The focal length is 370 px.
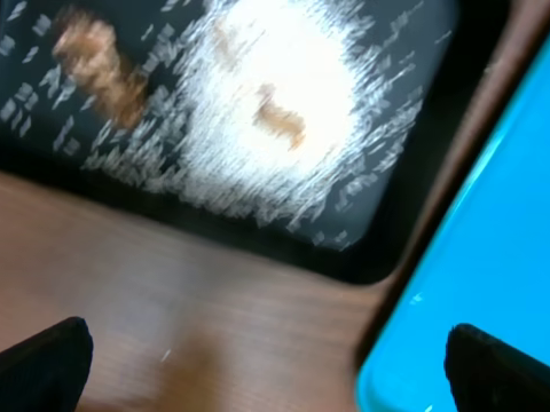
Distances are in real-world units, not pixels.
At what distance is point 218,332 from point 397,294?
0.426 feet

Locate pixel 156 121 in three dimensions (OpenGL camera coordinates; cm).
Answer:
(-7.1, 5.0, -22.2)

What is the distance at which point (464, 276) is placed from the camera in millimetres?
260

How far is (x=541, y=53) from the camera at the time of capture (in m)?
0.218

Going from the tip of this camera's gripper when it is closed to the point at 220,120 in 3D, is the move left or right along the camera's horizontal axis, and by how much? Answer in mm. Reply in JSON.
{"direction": "left", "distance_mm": 31}

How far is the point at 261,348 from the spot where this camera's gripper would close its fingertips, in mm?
188

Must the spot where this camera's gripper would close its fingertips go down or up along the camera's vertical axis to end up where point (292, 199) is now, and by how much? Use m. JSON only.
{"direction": "up", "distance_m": 0.038}

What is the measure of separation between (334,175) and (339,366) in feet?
0.478

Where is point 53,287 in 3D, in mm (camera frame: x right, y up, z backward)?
(-151, -56, -250)

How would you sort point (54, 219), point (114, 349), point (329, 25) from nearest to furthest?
point (329, 25) < point (54, 219) < point (114, 349)

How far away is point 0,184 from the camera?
23.1 cm

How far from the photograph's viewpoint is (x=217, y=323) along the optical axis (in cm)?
26.3

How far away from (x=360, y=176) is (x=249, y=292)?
0.109 meters

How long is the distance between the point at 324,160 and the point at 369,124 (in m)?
0.035

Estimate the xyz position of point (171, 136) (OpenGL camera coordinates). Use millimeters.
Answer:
(-63, 42, -225)

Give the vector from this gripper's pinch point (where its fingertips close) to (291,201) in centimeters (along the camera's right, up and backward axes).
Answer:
(1.3, 3.7, -14.4)

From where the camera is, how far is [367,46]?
8.57 inches

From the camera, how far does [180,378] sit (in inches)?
10.74

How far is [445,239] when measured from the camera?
0.826ft

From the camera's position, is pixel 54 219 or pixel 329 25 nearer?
pixel 329 25

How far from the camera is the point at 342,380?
0.920 feet

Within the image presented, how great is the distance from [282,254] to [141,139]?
0.361 feet

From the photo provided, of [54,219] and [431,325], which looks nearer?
[54,219]

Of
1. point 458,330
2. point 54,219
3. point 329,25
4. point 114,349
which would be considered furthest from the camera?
point 114,349

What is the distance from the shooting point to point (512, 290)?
0.870ft

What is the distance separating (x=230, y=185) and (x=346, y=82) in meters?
0.094

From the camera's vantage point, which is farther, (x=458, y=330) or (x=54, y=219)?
(x=54, y=219)
